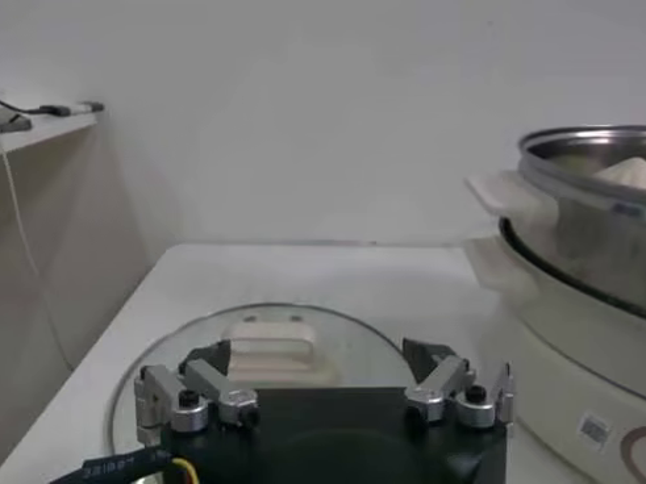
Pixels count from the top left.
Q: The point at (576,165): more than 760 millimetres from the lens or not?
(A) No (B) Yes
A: A
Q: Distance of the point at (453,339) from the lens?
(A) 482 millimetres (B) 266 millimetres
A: A
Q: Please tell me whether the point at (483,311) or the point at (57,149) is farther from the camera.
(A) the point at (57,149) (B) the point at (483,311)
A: A
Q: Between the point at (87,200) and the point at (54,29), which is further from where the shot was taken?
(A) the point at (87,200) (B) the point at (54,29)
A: A
